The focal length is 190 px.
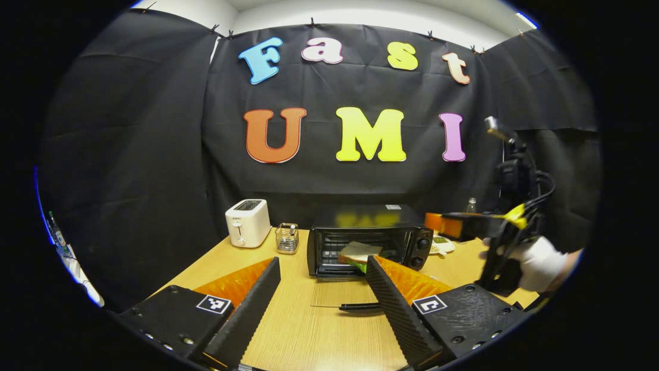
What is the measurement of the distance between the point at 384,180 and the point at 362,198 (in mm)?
131

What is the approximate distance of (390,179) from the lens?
0.81 metres

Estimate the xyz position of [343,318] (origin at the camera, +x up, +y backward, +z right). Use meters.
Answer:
(-0.330, -0.316, 0.031)

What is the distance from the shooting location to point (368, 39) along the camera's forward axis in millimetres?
721

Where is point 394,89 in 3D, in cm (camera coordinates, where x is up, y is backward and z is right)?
(53.6, -78.7, 32.7)

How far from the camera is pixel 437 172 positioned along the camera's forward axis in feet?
2.60

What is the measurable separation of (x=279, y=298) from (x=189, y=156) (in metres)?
0.75

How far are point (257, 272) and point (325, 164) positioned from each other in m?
0.73

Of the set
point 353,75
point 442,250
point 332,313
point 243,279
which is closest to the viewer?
point 243,279

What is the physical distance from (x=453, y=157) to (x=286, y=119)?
0.82 meters

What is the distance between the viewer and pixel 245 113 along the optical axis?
0.79 m

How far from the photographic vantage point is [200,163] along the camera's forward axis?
0.75 m

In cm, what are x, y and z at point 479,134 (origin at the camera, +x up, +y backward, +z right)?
(29.6, -73.6, 79.6)

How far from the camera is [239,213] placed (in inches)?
22.36

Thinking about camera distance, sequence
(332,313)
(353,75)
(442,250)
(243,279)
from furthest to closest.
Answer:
(353,75) → (442,250) → (332,313) → (243,279)

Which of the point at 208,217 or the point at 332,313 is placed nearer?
the point at 332,313

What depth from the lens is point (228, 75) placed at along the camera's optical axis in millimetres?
727

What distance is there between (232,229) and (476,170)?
45.14 inches

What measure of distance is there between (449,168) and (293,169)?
747mm

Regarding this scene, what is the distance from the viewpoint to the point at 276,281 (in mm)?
125

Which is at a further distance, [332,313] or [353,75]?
[353,75]

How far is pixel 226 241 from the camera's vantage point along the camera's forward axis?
617 millimetres

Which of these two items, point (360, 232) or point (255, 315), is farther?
point (360, 232)
